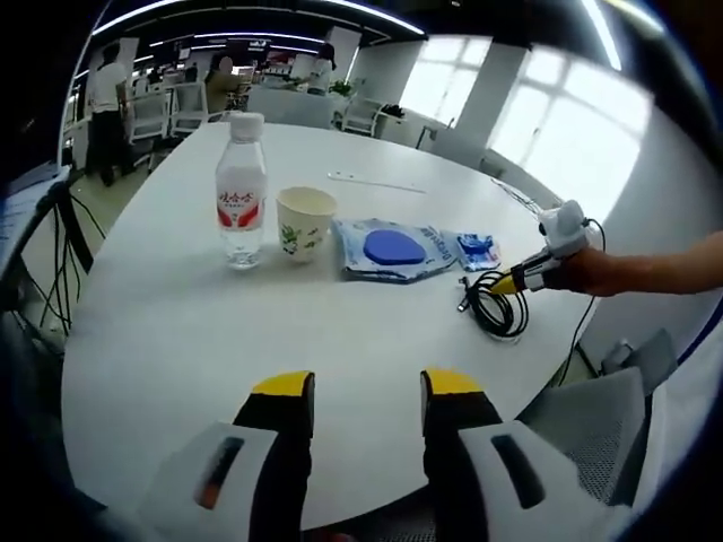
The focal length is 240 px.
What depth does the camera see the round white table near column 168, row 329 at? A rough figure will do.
17 cm
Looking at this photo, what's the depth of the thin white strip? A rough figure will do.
59 cm
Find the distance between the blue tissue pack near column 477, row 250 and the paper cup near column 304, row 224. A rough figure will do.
35 cm
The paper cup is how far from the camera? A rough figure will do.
25 cm
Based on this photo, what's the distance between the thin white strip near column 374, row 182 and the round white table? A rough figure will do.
55 cm
